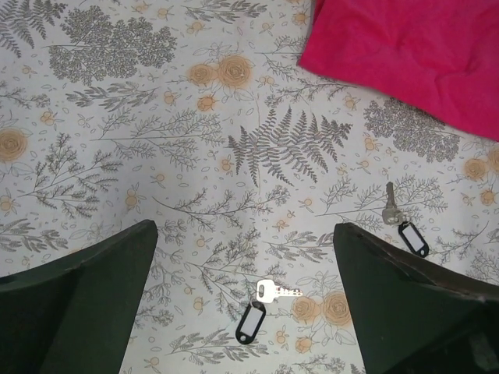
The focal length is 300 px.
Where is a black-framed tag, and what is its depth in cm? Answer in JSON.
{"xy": [248, 327], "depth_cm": 33.4}
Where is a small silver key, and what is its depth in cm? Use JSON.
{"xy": [270, 291], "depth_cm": 34.4}
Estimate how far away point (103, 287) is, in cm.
9.7
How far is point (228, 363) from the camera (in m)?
0.33
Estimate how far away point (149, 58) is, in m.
0.38
